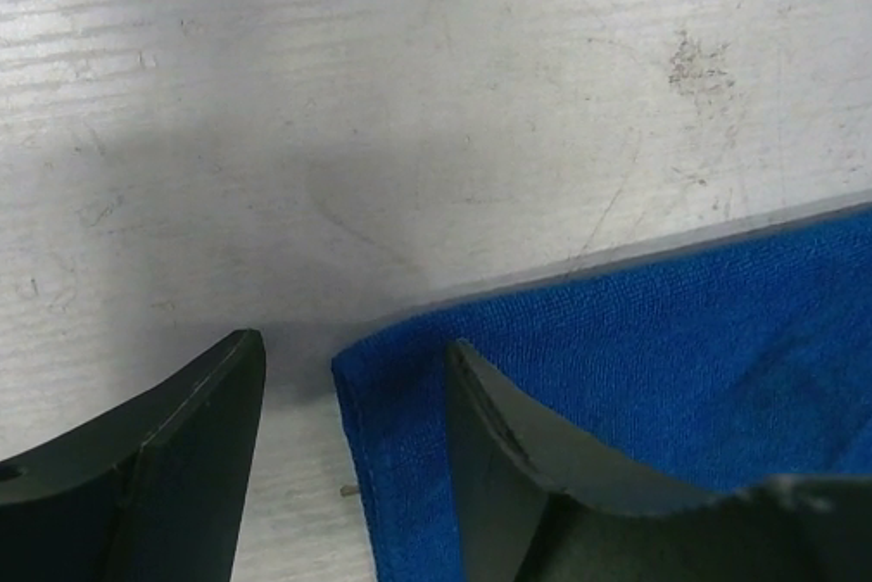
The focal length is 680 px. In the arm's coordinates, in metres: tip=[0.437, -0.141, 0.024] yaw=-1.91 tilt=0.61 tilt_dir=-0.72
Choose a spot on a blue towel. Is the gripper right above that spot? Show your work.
Blue towel: at (731, 365)
Where the gripper would land: (341, 334)
Error right in the picture ≈ 0.107 m
Error up in the picture ≈ -0.018 m
Picture right, in the arm's axes = (cos(yaw), sin(yaw)) = (cos(-1.91), sin(-1.91)) = (-0.333, -0.943)
Picture up, in the arm's axes = (-sin(yaw), cos(yaw)) = (0.943, -0.333)
Move = error right × picture right + error up × picture up = 0.107 × (-0.333, -0.943) + (-0.018) × (0.943, -0.333) = (-0.053, -0.095) m
New position = tip + move = (0.437, -0.141) + (-0.053, -0.095) = (0.384, -0.236) m
Distance to move = √((-0.053)² + (-0.095)²) = 0.109 m
Lined up (within 0.02 m)? 0.109 ≥ 0.02, so no
